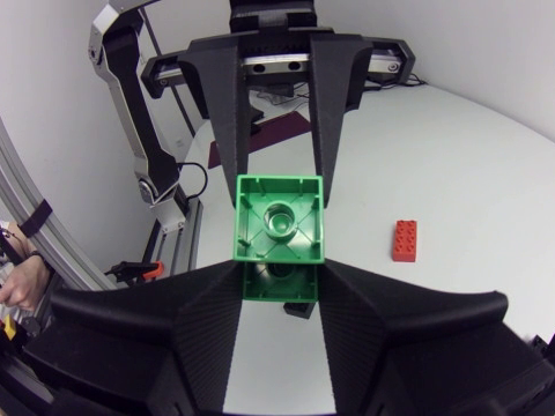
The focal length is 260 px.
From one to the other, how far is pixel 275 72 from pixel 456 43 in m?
0.861

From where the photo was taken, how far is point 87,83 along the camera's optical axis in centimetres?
145.0

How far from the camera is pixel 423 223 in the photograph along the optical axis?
0.362 metres

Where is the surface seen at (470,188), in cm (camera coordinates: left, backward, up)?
(-34.1, -37.6, 2.9)

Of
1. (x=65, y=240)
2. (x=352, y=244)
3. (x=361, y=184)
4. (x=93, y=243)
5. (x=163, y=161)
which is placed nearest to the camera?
(x=65, y=240)

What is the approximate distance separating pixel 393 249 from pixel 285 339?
0.195 m

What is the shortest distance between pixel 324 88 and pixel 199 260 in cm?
41.9

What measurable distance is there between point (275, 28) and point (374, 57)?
0.060 meters

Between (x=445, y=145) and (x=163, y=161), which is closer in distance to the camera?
(x=163, y=161)

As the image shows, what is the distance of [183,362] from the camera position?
4.1 centimetres

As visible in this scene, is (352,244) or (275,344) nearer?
(275,344)

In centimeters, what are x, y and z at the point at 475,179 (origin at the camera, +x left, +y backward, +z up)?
(-36.7, -38.5, 4.8)

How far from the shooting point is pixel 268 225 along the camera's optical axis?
96 millimetres

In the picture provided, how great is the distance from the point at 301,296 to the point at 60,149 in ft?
5.743

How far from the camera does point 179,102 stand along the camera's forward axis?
2592 mm

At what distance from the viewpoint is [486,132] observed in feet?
1.587

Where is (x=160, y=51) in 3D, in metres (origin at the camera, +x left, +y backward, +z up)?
(1.271, -2.244, 1.651)

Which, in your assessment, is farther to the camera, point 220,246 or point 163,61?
point 220,246

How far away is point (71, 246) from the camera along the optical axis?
204 mm

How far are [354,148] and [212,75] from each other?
1.804 ft

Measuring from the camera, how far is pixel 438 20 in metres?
0.591

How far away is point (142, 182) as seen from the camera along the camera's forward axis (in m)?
0.444

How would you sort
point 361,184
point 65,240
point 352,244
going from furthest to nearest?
point 361,184, point 352,244, point 65,240
